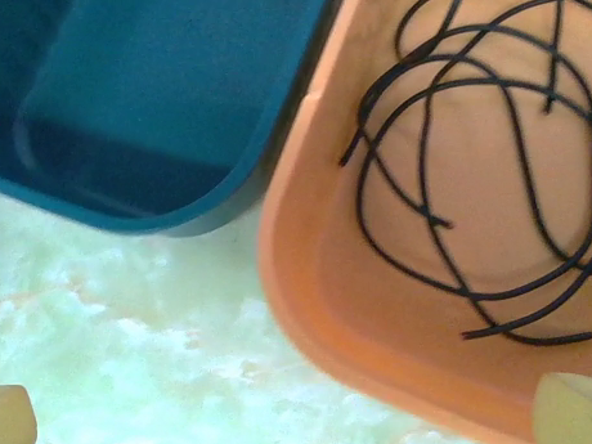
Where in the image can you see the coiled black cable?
(438, 79)

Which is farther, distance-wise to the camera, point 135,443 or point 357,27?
point 135,443

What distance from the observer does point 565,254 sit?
0.219 metres

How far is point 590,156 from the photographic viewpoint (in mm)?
230

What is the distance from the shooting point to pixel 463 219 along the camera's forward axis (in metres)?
0.229

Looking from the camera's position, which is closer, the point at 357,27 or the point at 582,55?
the point at 357,27

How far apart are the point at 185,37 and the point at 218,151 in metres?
0.069

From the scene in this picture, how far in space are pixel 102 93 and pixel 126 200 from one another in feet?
0.205

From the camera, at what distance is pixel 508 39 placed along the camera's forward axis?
0.246 meters

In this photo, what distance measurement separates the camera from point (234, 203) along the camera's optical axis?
7.80 inches

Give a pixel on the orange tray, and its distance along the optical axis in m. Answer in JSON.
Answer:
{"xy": [348, 273], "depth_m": 0.228}

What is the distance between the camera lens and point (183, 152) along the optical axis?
0.249 meters

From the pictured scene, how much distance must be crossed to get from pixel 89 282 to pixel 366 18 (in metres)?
0.177

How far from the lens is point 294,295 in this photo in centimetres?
18.0

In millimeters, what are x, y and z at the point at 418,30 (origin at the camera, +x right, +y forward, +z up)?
(62, 252, 96)

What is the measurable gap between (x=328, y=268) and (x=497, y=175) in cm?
8.8

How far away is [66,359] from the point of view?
0.234 meters

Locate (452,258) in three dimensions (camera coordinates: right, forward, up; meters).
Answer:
(0.069, 0.226, -0.016)

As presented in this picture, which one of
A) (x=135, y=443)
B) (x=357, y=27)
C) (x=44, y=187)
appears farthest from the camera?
(x=44, y=187)
